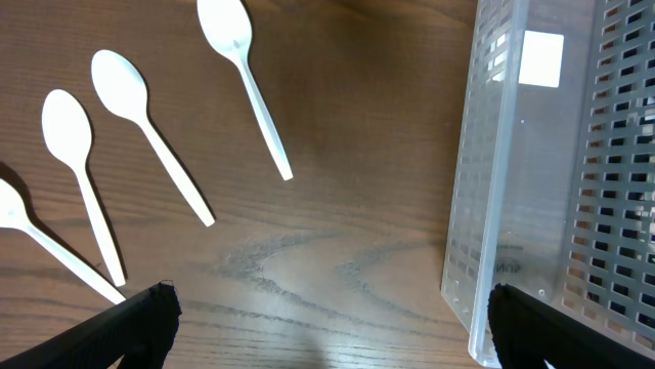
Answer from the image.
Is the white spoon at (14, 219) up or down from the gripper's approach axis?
down

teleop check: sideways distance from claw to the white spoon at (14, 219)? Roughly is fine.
26 centimeters to the left

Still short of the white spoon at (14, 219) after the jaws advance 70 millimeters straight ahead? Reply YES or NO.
YES

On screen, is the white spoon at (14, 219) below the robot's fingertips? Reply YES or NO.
NO

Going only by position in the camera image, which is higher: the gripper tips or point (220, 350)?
the gripper tips

